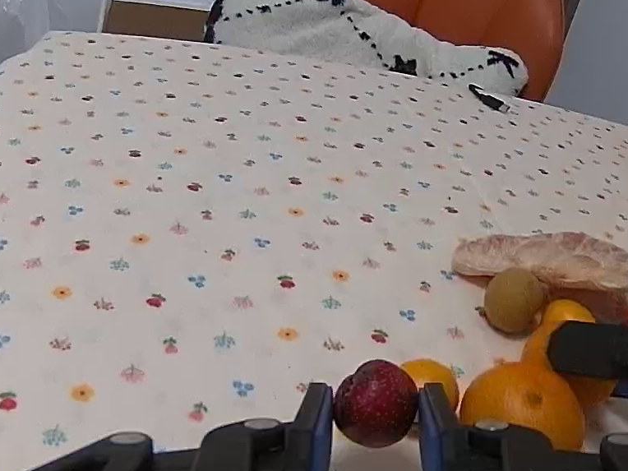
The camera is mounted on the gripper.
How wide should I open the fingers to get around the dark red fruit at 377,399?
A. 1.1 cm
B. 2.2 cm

B

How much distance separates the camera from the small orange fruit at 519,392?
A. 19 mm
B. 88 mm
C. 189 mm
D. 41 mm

C

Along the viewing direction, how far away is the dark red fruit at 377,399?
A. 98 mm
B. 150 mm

B

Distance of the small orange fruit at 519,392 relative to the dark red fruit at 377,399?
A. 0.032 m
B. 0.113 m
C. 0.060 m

C

